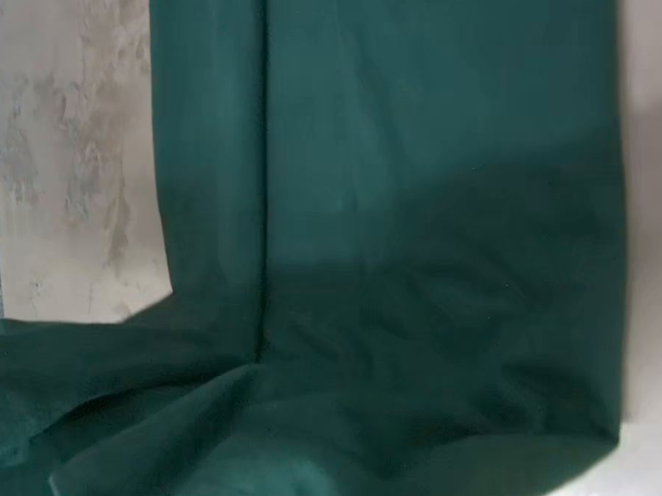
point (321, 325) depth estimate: 22.4 cm
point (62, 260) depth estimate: 46.4 cm
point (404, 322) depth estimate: 19.1 cm
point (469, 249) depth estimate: 17.1 cm
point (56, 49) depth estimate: 44.6 cm
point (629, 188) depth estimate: 14.4 cm
